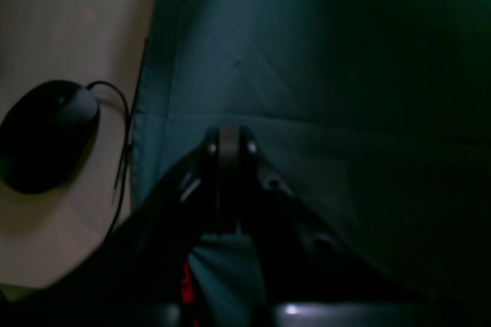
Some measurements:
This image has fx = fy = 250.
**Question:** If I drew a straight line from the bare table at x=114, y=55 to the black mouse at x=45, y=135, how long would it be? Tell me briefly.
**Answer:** Roughly 99 mm.

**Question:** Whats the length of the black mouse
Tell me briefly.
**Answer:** Somewhere around 104 mm.

